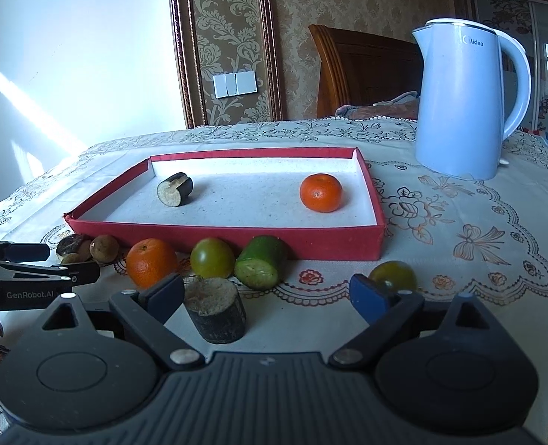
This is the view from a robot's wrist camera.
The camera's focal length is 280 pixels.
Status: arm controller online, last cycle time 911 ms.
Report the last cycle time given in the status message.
The last cycle time was 911 ms.
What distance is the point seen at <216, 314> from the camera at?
Approximately 14.6 cm.
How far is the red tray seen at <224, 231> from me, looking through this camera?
That's 21.1 cm.
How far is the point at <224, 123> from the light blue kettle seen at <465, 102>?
87.3 cm or so.
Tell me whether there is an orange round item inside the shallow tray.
Yes, an orange round item is sitting inside the tray.
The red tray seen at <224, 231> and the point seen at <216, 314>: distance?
I get 7.9 cm.
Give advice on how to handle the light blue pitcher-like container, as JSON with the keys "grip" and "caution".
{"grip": "hold it by the handle on its right side", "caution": "keep it upright in case it contains liquid"}
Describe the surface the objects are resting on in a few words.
A table with a patterned white tablecloth
